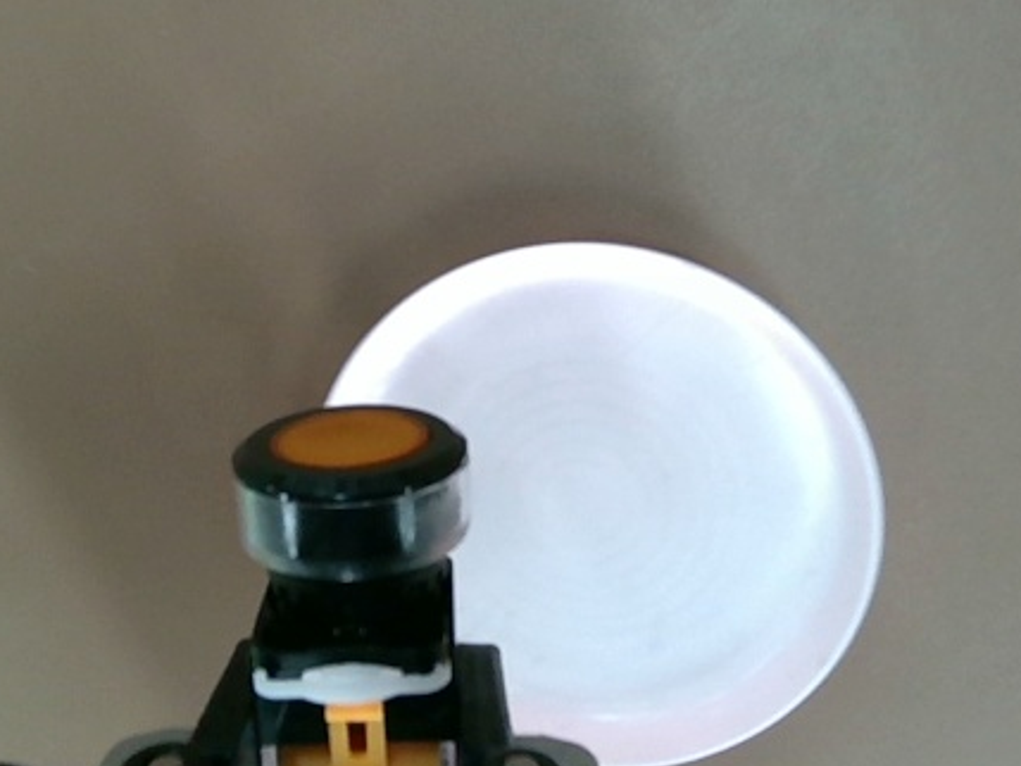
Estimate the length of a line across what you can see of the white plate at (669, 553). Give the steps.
True size ≈ 17.8 cm
Edges: (510, 253), (768, 725)
Size in the image = √((768 - 510)² + (725 - 253)²) = 538 px
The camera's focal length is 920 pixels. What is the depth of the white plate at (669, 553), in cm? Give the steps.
Depth = focal length · true size / size in the image = 920 · 17.8 / 538 = 30.4 cm
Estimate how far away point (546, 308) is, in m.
0.300
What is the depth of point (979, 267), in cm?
27.4
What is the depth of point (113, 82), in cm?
32.3
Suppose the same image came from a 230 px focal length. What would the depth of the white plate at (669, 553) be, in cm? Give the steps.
Depth = focal length · true size / size in the image = 230 · 17.8 / 538 = 7.6 cm
